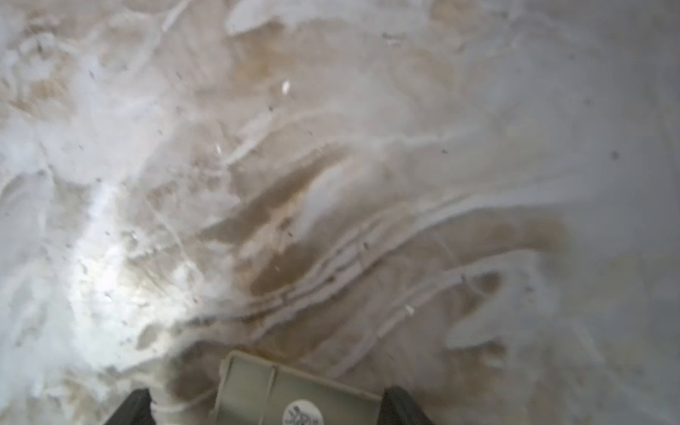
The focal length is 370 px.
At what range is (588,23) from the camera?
0.095 meters

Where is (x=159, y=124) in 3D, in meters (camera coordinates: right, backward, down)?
(-0.048, -0.090, -0.022)

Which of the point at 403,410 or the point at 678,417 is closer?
the point at 403,410

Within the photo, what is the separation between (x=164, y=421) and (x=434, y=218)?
0.092 meters

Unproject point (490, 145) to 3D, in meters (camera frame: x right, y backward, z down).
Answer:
(0.035, -0.097, -0.015)

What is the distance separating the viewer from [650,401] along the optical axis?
10.9cm

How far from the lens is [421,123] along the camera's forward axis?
0.095m

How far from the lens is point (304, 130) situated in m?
0.093

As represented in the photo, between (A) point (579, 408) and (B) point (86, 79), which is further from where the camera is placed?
(A) point (579, 408)

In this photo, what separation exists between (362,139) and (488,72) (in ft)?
0.106

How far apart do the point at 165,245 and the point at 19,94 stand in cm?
5.7

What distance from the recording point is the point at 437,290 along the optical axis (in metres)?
0.102

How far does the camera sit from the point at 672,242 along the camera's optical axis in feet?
0.340

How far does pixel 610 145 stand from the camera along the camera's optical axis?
10.0 cm

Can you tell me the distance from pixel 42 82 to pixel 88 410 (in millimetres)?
90

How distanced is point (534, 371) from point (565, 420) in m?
0.014

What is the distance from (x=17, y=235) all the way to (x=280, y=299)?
0.078 meters

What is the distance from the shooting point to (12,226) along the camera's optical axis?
0.297 feet

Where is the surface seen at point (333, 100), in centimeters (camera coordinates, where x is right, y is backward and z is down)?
(-0.2, -9.3, -2.6)

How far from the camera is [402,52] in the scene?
0.093 metres
